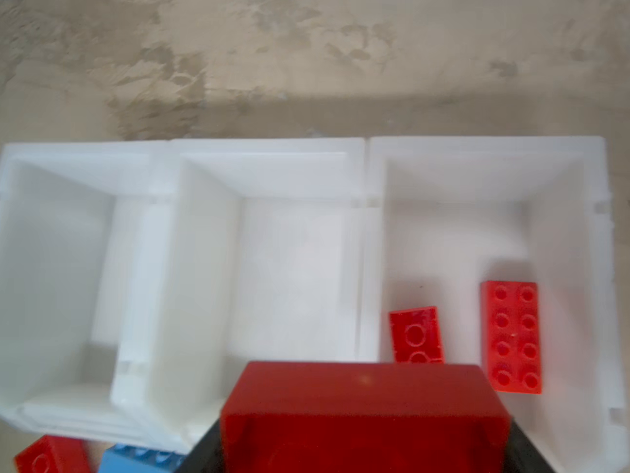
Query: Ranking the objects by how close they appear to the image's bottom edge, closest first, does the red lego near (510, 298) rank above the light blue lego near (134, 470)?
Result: no
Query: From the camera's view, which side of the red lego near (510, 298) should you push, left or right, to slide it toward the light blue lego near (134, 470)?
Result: right
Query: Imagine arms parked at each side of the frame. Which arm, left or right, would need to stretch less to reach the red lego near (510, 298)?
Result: right
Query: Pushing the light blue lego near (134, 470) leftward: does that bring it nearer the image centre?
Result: no
